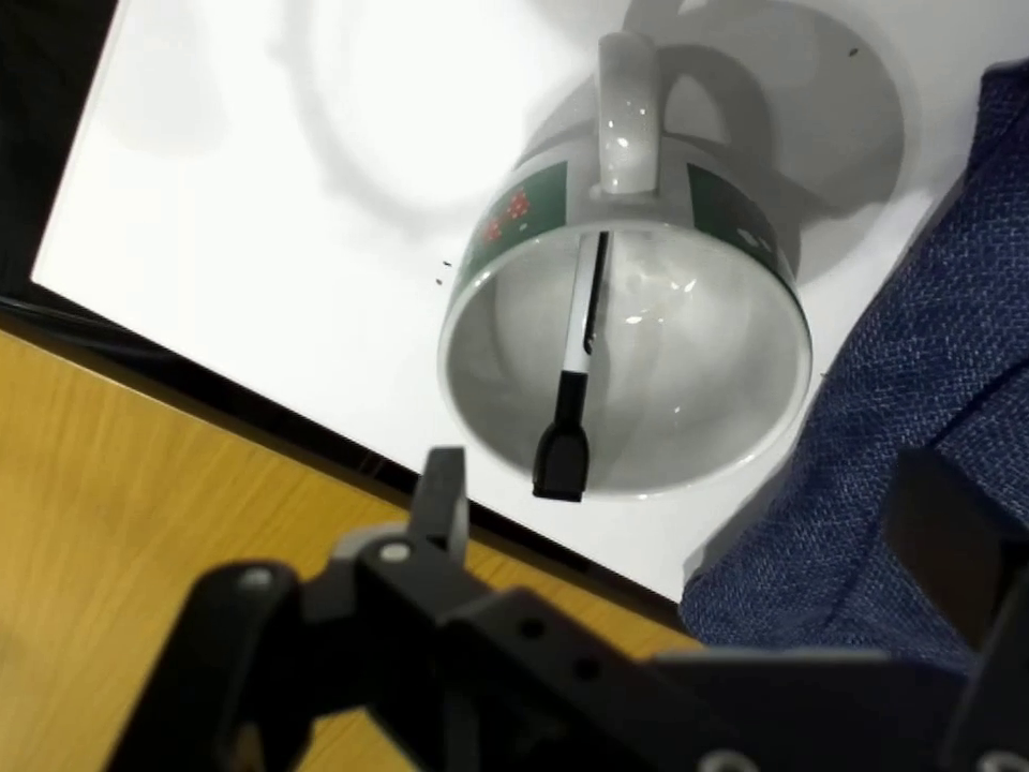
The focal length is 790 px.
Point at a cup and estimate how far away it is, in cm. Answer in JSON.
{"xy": [699, 336], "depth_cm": 31.6}
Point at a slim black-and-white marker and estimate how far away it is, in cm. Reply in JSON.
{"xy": [561, 454], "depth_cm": 28.5}
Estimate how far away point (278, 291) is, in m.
0.354
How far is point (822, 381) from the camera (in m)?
0.361
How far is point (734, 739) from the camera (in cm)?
7.3
